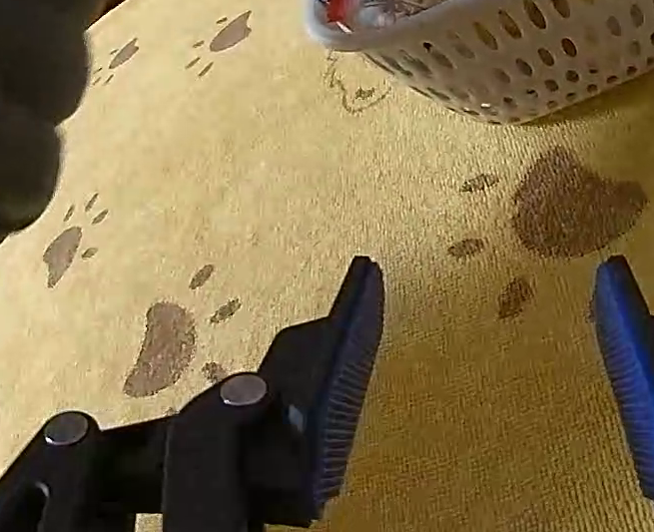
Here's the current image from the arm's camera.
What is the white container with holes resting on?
The yellow paw-print cloth
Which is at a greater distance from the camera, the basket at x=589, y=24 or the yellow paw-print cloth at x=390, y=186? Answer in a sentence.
The yellow paw-print cloth is farther.
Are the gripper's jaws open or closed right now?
The gripper is open, with a wide gap between its jaws.
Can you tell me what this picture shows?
A black gripper with blue ridged inner pads reaches over a yellow cloth with brown paw prints, with a white perforated basket holding some items at the top right.
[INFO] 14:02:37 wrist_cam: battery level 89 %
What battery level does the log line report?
The log reports a battery level of 89 %.
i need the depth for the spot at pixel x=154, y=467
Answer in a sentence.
I'd say 8.4 centimeters.
